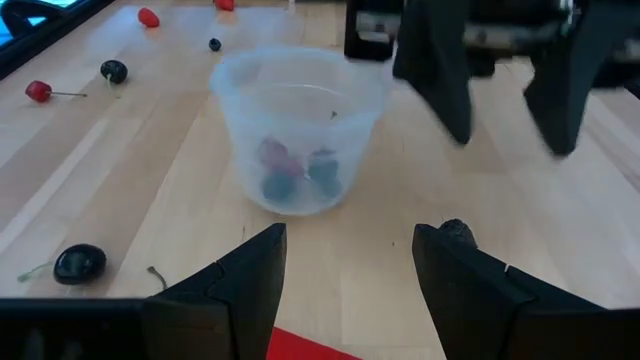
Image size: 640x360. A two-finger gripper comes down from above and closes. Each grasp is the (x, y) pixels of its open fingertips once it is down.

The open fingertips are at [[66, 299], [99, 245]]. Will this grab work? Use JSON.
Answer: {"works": true}

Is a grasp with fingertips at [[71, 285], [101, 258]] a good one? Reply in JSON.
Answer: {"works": false, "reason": "too_narrow"}

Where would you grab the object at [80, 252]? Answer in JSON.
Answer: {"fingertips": [[43, 303], [123, 243]]}

